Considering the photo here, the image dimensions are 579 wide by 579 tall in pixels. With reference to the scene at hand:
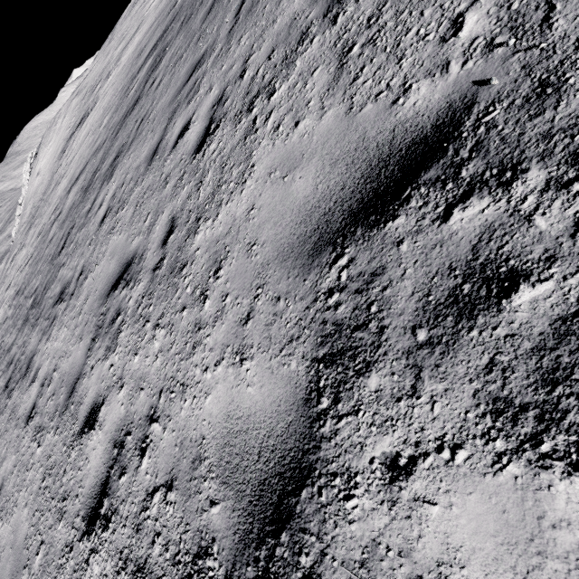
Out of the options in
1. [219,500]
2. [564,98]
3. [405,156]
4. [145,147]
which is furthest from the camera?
[145,147]

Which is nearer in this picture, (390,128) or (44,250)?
(390,128)

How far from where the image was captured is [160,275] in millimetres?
3287

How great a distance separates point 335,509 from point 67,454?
384 centimetres

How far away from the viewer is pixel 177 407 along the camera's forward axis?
2.23 metres

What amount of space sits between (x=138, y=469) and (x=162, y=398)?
569 millimetres

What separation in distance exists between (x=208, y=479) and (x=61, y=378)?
14.4ft

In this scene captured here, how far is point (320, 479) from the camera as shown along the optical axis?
1.30 metres

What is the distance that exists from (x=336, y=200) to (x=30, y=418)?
267 inches

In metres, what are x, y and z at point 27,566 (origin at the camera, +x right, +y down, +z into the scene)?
(-2.96, 3.14, 3.28)

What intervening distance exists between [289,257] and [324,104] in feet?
4.10

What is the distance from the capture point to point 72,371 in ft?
14.6

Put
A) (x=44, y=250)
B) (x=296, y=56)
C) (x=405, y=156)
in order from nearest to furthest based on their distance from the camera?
(x=405, y=156) < (x=296, y=56) < (x=44, y=250)

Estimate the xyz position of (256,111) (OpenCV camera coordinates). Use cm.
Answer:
(-34, -181, 295)

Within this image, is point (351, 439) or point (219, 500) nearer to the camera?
point (351, 439)

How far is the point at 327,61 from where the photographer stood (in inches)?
92.7

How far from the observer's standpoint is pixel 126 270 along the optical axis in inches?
166

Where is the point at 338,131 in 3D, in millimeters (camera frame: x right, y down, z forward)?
(336, -1077, 1975)

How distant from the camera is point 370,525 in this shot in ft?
3.65

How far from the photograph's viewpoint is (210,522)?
5.44 ft

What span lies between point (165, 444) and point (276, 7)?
16.0 ft

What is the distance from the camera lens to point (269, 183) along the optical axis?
2.36 meters
